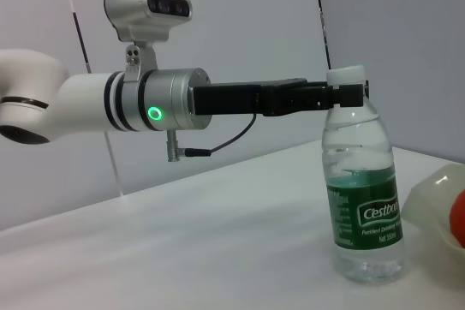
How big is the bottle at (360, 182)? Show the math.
Real size: about 14.5 cm
Opposite edges: (351, 108), (373, 283)
Size in the image = sqrt((373 - 351)^2 + (283 - 108)^2) = 176 px
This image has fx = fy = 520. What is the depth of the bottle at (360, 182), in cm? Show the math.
Distance = focal length * real size / size in the image = 520 * 14.5 / 176 = 42.8 cm
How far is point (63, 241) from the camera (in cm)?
67.2
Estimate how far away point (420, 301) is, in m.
0.400
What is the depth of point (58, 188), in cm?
81.9
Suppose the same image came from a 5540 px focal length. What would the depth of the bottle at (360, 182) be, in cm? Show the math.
Distance = focal length * real size / size in the image = 5540 * 14.5 / 176 = 456.4 cm
